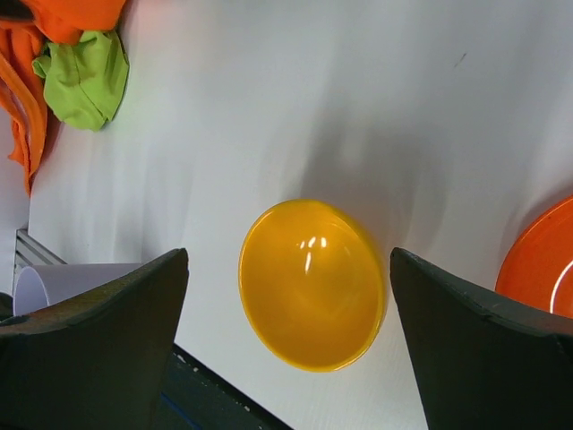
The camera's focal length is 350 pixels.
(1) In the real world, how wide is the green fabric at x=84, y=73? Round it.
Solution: 10 centimetres
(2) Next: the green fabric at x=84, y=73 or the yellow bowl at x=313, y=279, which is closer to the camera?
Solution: the yellow bowl
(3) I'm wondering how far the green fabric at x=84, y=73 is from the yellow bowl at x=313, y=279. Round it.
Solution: 37 centimetres
